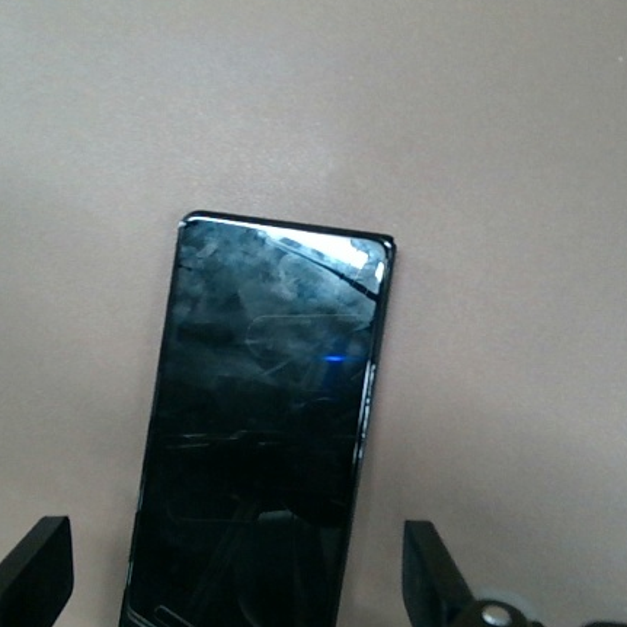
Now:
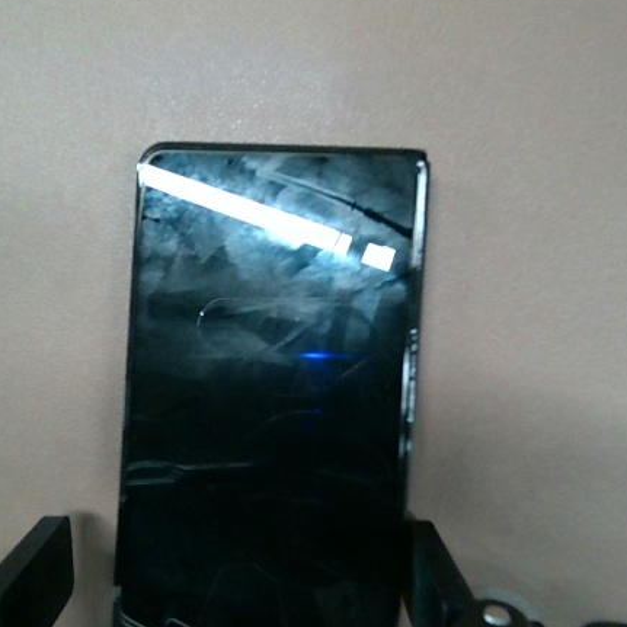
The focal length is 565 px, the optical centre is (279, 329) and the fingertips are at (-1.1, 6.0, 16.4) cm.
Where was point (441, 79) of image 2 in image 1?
[413, 180]
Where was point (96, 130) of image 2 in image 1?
[148, 191]
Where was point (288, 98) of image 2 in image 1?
[296, 183]
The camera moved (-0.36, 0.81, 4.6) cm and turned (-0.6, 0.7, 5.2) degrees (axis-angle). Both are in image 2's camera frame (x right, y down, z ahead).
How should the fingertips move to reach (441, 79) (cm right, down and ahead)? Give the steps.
Match in image 1: (413, 180)
Lens distortion: small
With the camera's turn undone = (413, 180) rotated by (0.6, -0.7, -5.2) degrees = (392, 163)
Disparity in y = 163 - 79 = 84 px
Pixels from centre = 163 - 329 = -166 px
Depth = (focal length * move down - pixels from centre * move ahead) / disparity = (565 * 0.81 - (-166) * 4.6) / 84 = (457.65 - (-763.6)) / 84 = 1221.25 / 84 = 14.5 cm
Right of the camera = (x - centre x) * depth / focal length = (441 - 279) * 14.5 / 565 = 4.2 cm
Down from the camera = (y - centre y) * depth / focal length = (79 - 329) * 14.5 / 565 = -6.4 cm
Offset = (right, down, depth) - fingertips = (4.2, -6.4, 14.5) - (-1.1, 6.0, 16.4) = (5.3, -12.4, -1.9) cm
Would the fingertips close on that exact spot? no
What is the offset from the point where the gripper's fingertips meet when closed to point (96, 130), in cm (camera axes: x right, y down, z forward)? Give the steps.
Match in image 1: (148, 191)
Lens distortion: small
With the camera's turn undone = (148, 191) rotated by (0.6, -0.7, -5.2) degrees = (128, 197)
Disparity in y = 197 - 130 = 67 px
Pixels from centre = 197 - 329 = -132 px
Depth = (focal length * move down - pixels from centre * move ahead) / disparity = (565 * 0.81 - (-132) * 4.6) / 67 = (457.65 - (-607.2)) / 67 = 1064.85 / 67 = 15.9 cm
Right of the camera = (x - centre x) * depth / focal length = (96 - 279) * 15.9 / 565 = -5.1 cm
Down from the camera = (y - centre y) * depth / focal length = (130 - 329) * 15.9 / 565 = -5.6 cm
Offset = (right, down, depth) - fingertips = (-5.1, -5.6, 15.9) - (-1.1, 6.0, 16.4) = (-4.0, -11.6, -0.5) cm
Would the fingertips close on that exact spot? no
